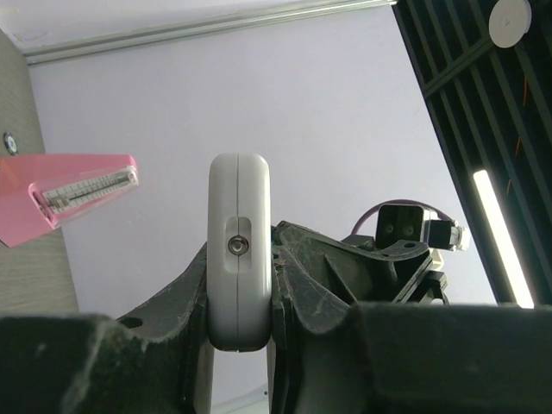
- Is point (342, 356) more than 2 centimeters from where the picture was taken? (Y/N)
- Y.
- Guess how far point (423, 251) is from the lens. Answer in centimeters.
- Roughly 25.7 centimeters.
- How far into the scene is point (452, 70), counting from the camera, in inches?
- Roughly 91.0 inches.
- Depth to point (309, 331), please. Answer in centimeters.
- Roughly 6.4 centimeters.
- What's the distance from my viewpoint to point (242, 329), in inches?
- Roughly 3.7 inches.
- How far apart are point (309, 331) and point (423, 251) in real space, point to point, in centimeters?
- Roughly 21.4 centimeters.
